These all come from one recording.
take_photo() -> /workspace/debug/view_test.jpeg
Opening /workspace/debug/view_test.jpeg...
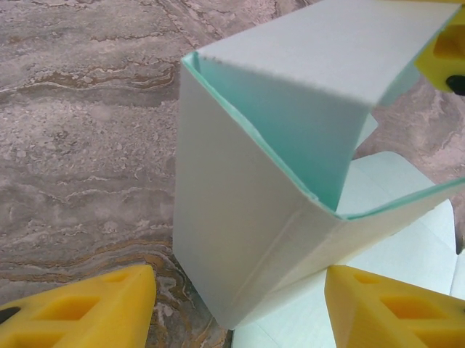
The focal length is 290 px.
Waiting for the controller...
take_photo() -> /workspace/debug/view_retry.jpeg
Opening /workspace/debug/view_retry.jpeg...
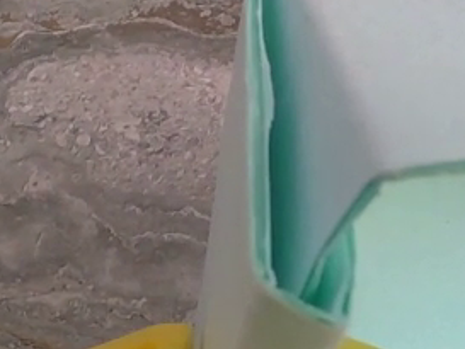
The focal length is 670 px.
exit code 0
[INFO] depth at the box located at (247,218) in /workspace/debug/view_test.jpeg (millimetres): 68
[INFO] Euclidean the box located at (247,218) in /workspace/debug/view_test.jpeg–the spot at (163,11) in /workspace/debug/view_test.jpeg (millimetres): 251
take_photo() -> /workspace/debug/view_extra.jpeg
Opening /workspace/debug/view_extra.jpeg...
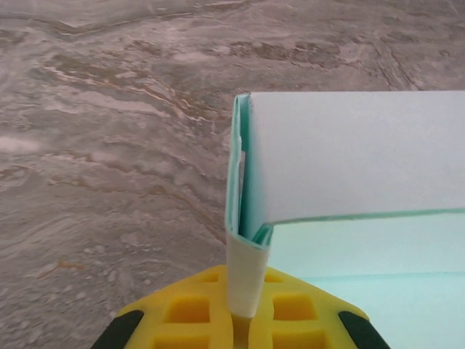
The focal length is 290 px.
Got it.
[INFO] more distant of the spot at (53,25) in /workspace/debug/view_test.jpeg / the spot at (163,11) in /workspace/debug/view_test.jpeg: spot at (163,11) in /workspace/debug/view_test.jpeg
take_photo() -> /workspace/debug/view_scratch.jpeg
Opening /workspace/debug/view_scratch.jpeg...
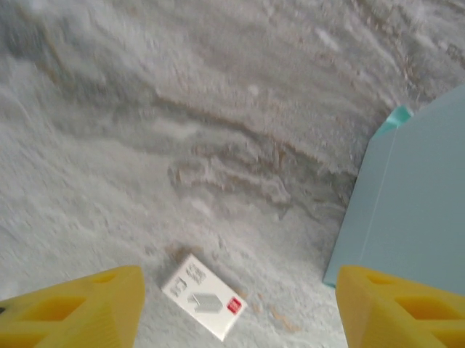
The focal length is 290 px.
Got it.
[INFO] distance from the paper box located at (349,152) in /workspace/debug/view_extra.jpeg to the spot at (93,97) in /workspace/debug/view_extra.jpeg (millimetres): 212
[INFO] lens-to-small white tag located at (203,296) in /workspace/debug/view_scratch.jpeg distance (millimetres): 192
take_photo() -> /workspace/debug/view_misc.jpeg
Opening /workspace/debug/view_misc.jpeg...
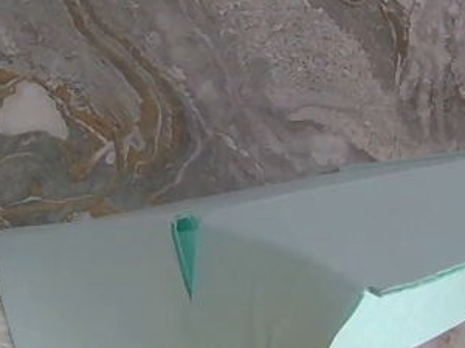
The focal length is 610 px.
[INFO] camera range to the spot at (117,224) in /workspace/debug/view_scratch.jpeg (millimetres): 198
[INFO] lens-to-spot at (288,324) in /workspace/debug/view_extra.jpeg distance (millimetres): 58
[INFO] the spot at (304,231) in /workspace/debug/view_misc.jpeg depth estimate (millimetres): 102
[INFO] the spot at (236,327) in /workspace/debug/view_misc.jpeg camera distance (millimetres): 104
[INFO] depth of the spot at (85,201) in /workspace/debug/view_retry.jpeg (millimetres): 167
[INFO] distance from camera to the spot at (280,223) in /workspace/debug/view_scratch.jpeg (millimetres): 239
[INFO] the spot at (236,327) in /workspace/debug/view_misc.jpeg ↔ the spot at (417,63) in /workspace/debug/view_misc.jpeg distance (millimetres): 255
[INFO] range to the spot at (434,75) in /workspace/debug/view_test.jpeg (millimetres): 95
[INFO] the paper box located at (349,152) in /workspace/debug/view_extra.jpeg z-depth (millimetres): 57
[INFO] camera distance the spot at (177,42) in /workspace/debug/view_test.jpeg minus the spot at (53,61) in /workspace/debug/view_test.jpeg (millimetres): 56
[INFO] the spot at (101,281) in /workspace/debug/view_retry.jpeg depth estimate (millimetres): 155
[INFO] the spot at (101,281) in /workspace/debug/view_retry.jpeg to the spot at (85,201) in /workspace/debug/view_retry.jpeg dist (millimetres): 22
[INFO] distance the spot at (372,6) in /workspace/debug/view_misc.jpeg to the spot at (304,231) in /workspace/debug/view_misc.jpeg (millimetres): 231
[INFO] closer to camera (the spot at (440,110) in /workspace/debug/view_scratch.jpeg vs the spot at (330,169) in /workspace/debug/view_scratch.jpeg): spot at (440,110) in /workspace/debug/view_scratch.jpeg
